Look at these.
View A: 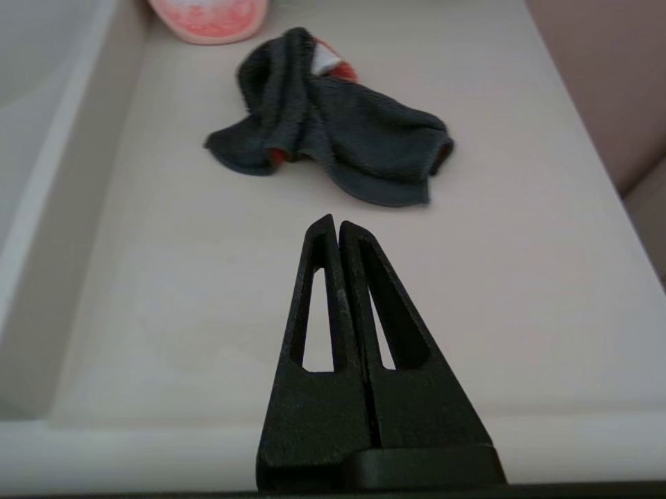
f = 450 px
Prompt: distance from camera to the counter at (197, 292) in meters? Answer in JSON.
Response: {"answer_m": 0.284}

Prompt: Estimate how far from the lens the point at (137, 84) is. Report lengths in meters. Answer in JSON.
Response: {"answer_m": 0.378}

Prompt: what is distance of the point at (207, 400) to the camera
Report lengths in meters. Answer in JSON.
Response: {"answer_m": 0.249}

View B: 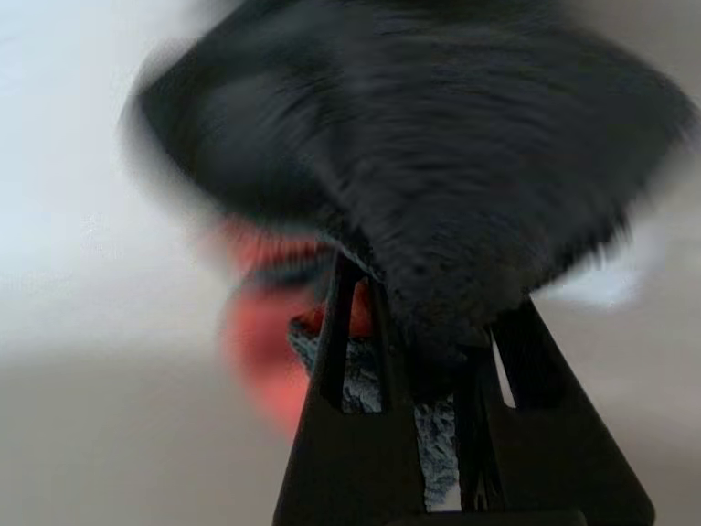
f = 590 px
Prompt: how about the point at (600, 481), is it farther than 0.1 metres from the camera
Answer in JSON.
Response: {"answer": false}

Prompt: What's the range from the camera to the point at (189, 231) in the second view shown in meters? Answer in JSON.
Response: {"answer_m": 0.201}

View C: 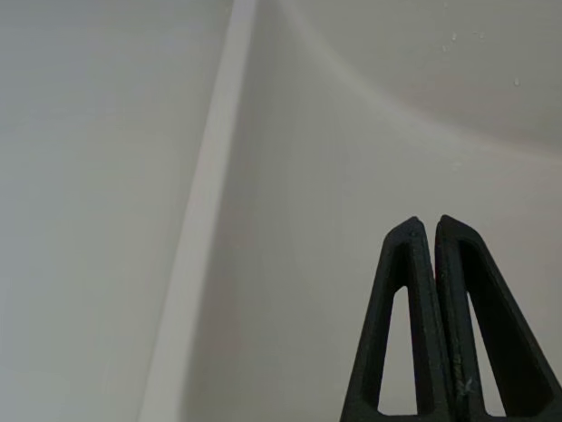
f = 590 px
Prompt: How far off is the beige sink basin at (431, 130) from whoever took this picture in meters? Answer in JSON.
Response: {"answer_m": 0.466}

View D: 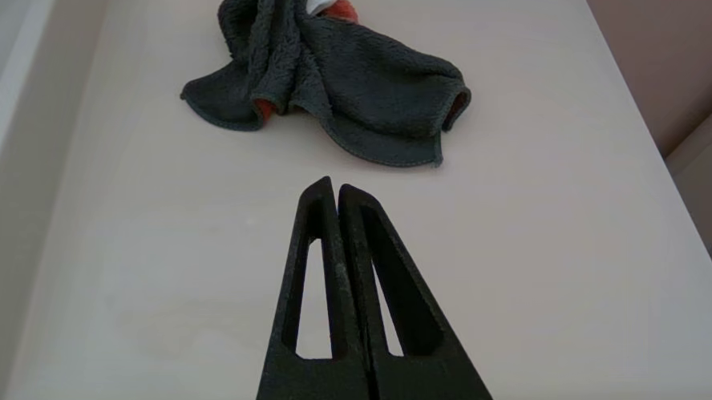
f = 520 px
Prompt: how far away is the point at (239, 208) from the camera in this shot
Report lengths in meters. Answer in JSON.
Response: {"answer_m": 0.300}

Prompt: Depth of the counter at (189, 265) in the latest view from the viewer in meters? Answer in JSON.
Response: {"answer_m": 0.279}

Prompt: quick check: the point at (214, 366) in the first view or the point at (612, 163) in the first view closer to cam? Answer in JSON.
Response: {"answer": "point at (214, 366) in the first view"}

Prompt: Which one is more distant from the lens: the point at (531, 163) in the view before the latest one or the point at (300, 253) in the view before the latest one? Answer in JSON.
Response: {"answer": "point at (531, 163) in the view before the latest one"}

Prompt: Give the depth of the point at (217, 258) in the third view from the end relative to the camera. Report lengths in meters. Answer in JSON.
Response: {"answer_m": 0.208}

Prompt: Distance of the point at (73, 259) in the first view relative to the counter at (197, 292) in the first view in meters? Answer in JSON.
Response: {"answer_m": 0.082}

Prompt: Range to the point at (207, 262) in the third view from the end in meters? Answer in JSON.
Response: {"answer_m": 0.208}

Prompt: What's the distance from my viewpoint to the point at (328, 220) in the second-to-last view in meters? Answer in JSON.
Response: {"answer_m": 0.393}

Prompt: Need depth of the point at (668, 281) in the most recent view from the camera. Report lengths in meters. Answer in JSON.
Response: {"answer_m": 0.295}

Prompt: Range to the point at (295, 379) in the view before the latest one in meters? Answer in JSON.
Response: {"answer_m": 0.312}

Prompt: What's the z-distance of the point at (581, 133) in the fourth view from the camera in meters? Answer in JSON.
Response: {"answer_m": 0.349}

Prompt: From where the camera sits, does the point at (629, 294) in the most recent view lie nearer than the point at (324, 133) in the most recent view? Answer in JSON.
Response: {"answer": true}

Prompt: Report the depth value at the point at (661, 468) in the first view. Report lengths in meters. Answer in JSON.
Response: {"answer_m": 0.242}

